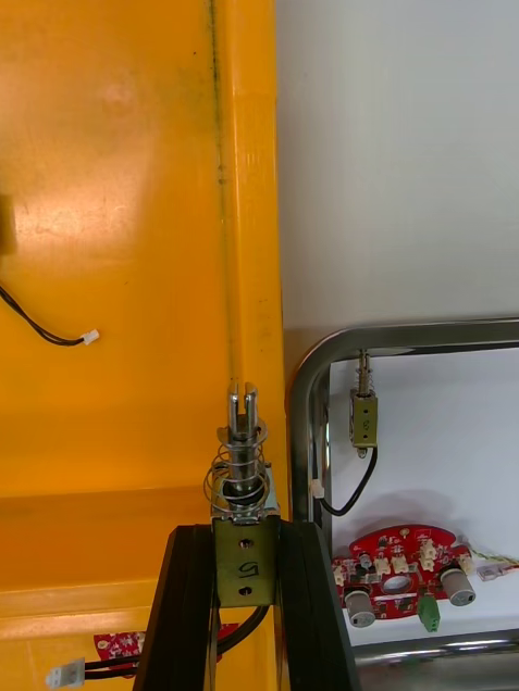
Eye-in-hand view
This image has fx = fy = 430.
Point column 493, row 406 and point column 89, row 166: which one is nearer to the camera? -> Point column 89, row 166.
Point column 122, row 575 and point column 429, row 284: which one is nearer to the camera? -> Point column 122, row 575.
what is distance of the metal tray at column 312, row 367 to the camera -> 223 mm.
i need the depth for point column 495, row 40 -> 208 mm.
